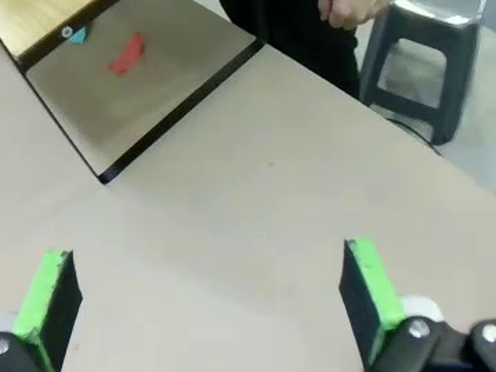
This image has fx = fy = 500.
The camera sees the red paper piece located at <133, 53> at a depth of 50.5 cm.
